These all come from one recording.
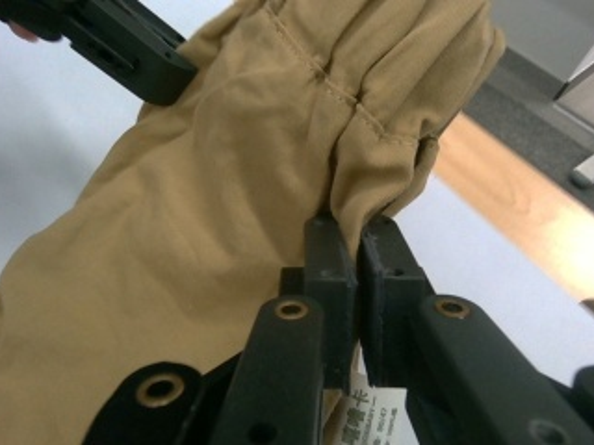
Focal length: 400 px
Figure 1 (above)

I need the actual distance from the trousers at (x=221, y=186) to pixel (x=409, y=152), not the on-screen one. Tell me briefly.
About 5.8 cm, straight-line.
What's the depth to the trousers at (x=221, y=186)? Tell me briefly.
Approximately 12.4 cm.
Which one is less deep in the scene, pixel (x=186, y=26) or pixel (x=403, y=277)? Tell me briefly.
Looks like pixel (x=403, y=277).
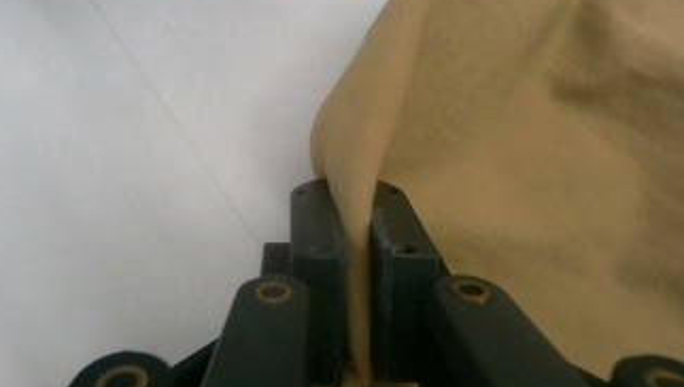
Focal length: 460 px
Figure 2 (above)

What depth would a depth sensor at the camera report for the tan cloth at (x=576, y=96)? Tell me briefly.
13.1 cm from the camera.
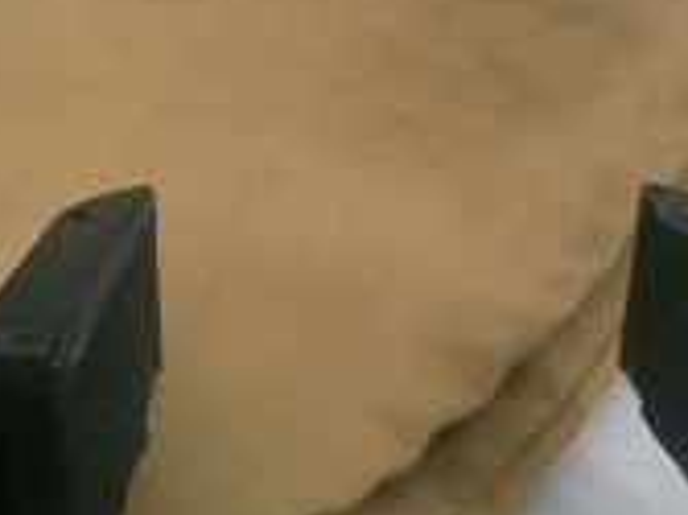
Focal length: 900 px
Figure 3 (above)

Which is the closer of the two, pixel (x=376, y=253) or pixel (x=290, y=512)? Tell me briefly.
Going with pixel (x=290, y=512).
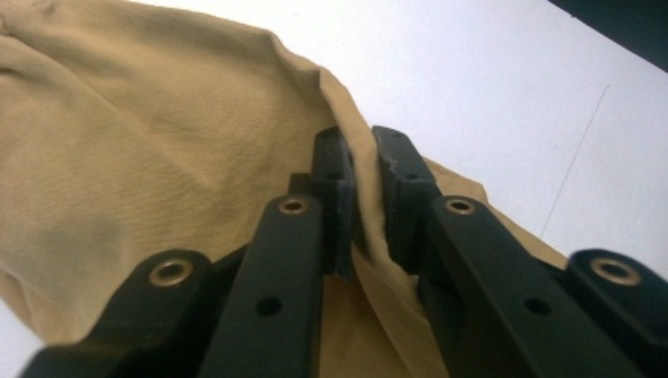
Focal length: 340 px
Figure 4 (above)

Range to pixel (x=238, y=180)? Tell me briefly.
Maybe 16.1 cm.
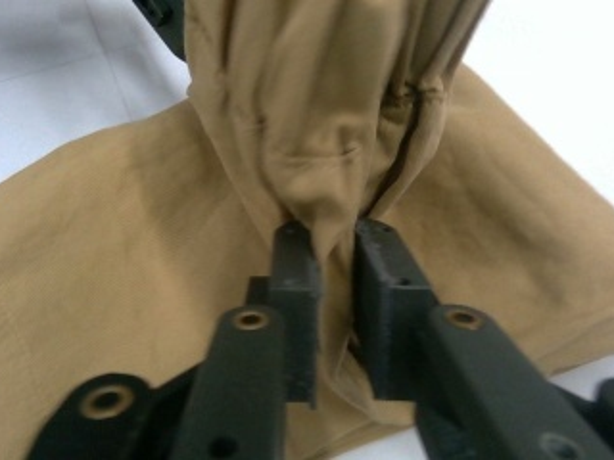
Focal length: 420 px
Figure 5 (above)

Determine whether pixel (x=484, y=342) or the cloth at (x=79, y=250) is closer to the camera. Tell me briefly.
Pixel (x=484, y=342) is closer.
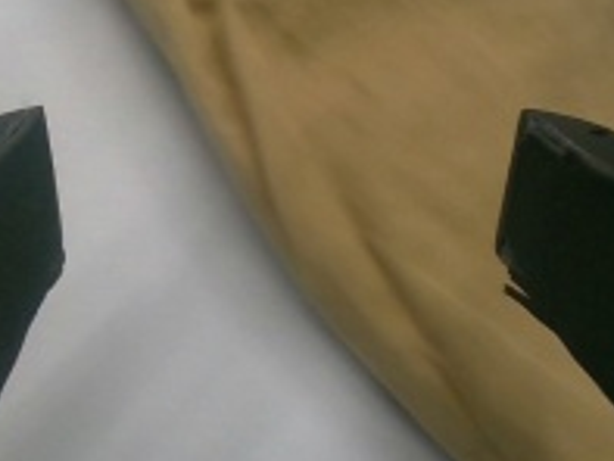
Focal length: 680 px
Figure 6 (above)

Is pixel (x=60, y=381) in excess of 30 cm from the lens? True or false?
false
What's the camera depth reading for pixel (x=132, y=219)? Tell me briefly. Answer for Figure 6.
About 15.8 cm.
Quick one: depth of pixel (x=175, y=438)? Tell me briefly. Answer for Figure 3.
12.4 cm from the camera.
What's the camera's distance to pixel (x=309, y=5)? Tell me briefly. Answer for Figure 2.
Depth: 15.4 cm.
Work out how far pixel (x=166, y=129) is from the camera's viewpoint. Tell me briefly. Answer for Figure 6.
I'd say 17.1 cm.
